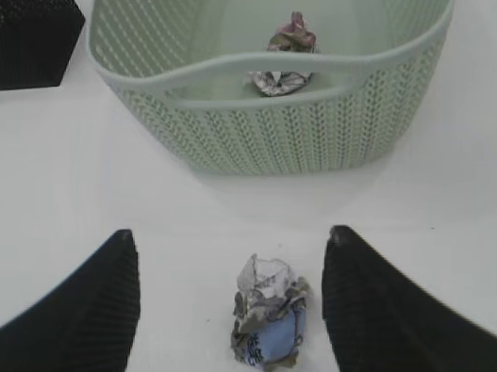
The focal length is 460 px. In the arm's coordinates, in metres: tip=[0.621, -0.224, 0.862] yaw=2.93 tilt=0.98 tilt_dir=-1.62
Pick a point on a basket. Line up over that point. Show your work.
Basket: pixel (190, 7)
Going straight down, the gripper lands at: (266, 300)
Offset right in the image: about -0.046 m
Offset up in the image: about 0.205 m
Image right, in the arm's axes = (cos(yaw), sin(yaw)) = (cos(2.93), sin(2.93)) = (-0.978, 0.210)
Image up, in the arm's axes = (-sin(yaw), cos(yaw)) = (-0.210, -0.978)
Move = offset right * image right + offset up * image up = -0.046 * (-0.978, 0.210) + 0.205 * (-0.210, -0.978) = (0.002, -0.210) m
Target = tip + move = (0.621, -0.224) + (0.002, -0.210) = (0.623, -0.434) m
Distance to move = sqrt(0.002^2 + (-0.210)^2) = 0.210 m
Lined up to begin with (within 0.02 m)? 0.210 >= 0.02, so no
